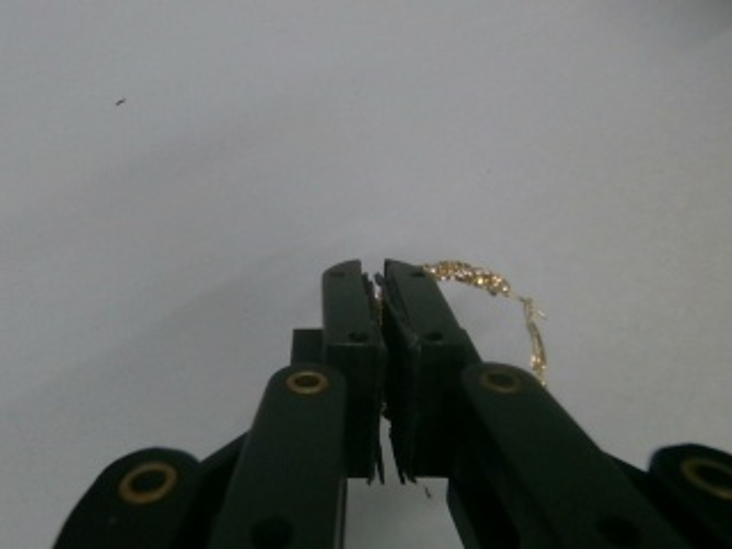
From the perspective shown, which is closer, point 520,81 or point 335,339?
point 335,339

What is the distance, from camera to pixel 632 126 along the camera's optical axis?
7.33 inches

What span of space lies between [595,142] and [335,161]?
0.09 metres

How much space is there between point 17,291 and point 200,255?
5.1 centimetres

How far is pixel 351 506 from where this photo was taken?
11.7 cm

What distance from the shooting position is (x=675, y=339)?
5.90 inches

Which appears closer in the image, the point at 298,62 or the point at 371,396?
the point at 371,396

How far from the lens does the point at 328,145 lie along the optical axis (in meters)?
0.17

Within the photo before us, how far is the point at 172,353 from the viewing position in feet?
0.42

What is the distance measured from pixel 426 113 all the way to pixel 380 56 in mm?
31

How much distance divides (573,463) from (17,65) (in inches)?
7.98

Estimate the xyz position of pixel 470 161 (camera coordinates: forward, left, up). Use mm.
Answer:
(170, -34, 38)

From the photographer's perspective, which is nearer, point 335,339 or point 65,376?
point 335,339

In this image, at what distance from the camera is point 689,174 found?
0.18m

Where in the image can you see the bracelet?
(488, 280)

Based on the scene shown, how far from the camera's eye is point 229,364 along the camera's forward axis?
128 mm

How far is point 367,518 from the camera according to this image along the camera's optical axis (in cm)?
11.7

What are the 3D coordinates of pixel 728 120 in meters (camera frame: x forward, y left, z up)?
(0.194, -0.132, 0.057)
